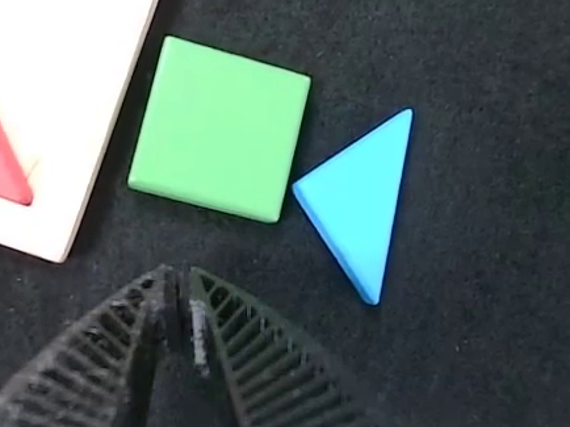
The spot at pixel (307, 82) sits 5.8 in from the camera.
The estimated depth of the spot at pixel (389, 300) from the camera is 6.2 in.
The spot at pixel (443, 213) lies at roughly 6.4 in from the camera.
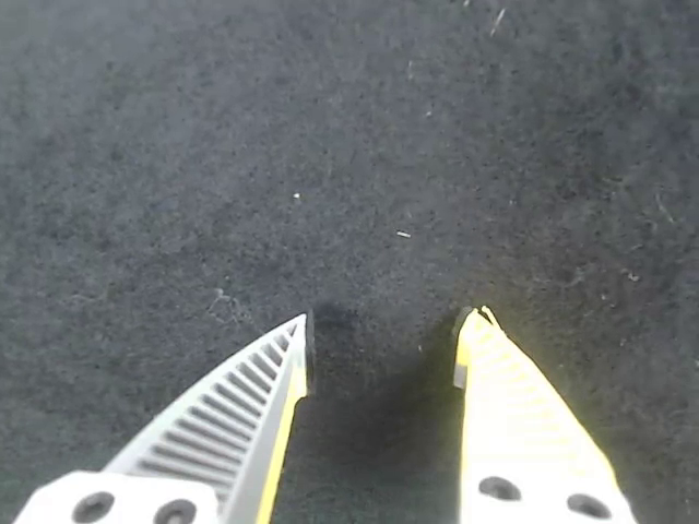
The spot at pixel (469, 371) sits 4.2 in from the camera.
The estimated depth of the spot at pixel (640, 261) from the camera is 4.9 in.
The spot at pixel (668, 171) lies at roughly 4.7 in from the camera.
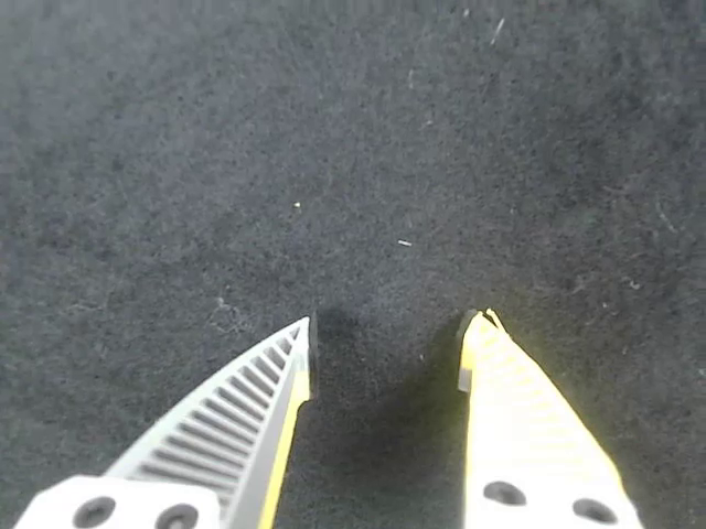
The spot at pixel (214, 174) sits 4.5 in from the camera.
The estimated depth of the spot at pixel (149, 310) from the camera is 4.9 in.
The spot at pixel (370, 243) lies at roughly 4.8 in from the camera.
